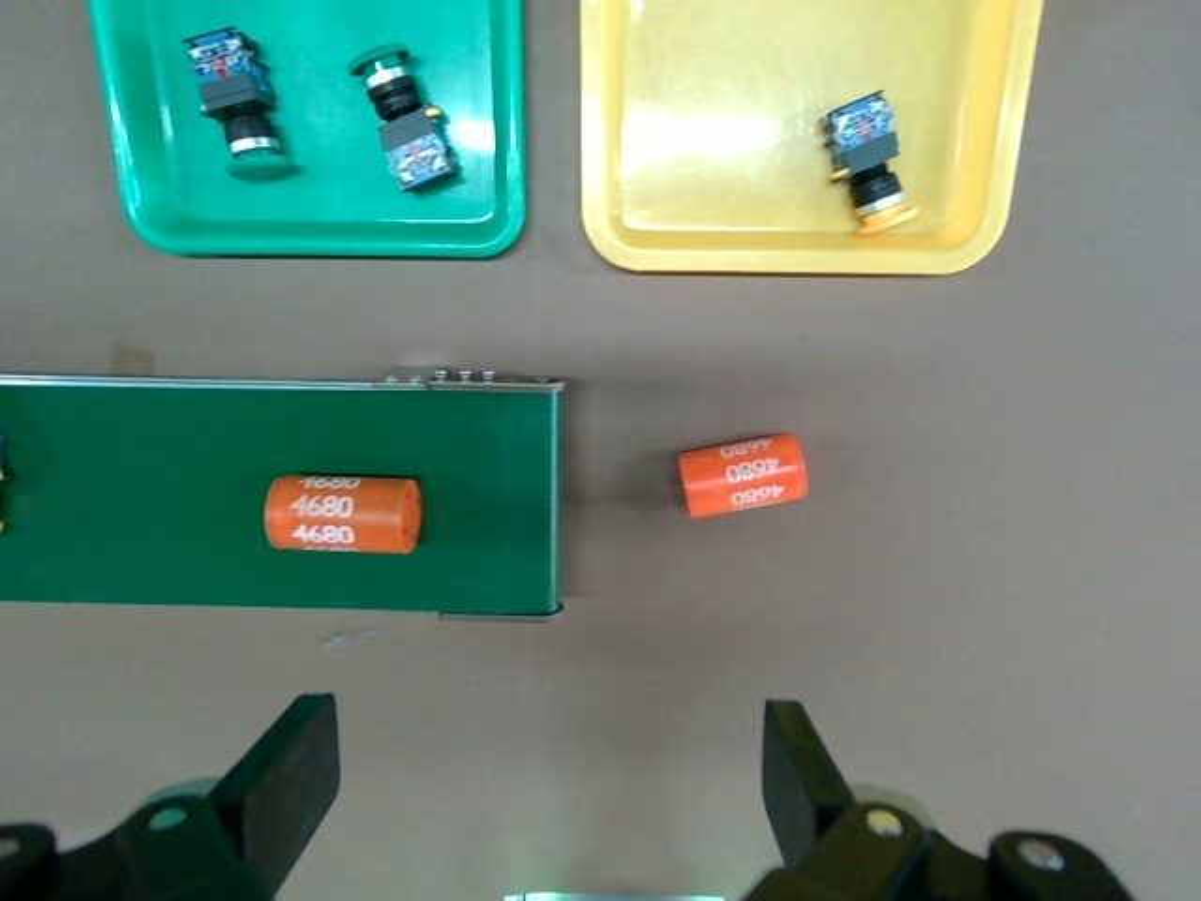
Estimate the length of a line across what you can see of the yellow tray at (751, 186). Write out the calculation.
Actual span ≈ 26.6 cm
Opposite edges: (582, 137), (1021, 137)
Apparent span = 1021 - 582 = 439 px
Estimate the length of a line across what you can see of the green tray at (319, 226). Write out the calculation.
Actual span ≈ 25.4 cm
Opposite edges: (109, 129), (524, 129)
Apparent span = 524 - 109 = 415 px
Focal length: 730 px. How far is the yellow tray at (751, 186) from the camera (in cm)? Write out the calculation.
Distance from the camera = focal length * actual span / apparent span = 730 * 26.6 / 439 = 44.2 cm
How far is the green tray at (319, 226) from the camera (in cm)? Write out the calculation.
Distance from the camera = focal length * actual span / apparent span = 730 * 25.4 / 415 = 44.7 cm
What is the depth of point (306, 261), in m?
0.487
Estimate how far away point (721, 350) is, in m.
0.502
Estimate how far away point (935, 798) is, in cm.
61.2
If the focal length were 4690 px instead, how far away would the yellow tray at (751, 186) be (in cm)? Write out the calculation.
Distance from the camera = focal length * actual span / apparent span = 4690 * 26.6 / 439 = 284.2 cm
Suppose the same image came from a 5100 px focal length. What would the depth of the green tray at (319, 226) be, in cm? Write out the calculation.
Distance from the camera = focal length * actual span / apparent span = 5100 * 25.4 / 415 = 312.1 cm
